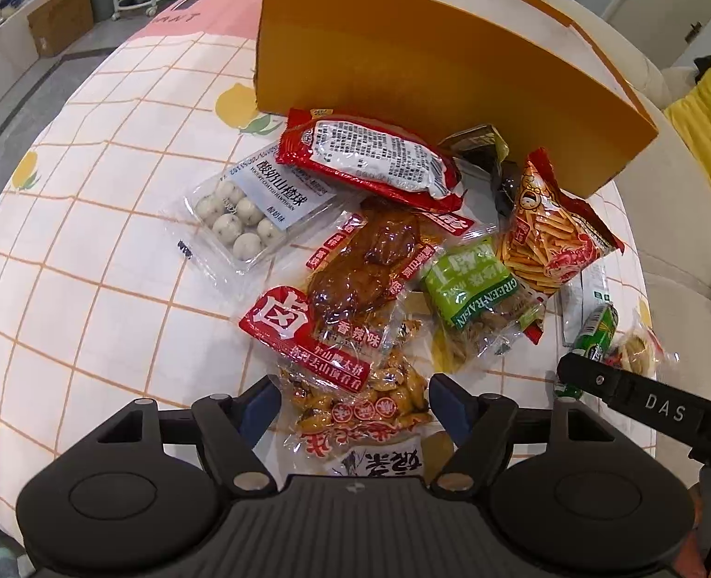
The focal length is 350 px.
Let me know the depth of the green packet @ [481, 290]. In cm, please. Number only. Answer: 16.5
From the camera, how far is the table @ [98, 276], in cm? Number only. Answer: 15.7
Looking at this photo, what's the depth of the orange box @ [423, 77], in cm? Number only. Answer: 18.4
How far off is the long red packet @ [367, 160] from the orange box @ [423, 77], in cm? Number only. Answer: 7.4
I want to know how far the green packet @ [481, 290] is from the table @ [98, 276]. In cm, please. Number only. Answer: 20.9
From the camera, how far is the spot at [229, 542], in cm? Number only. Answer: 4.2
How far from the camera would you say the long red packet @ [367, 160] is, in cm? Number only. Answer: 17.5
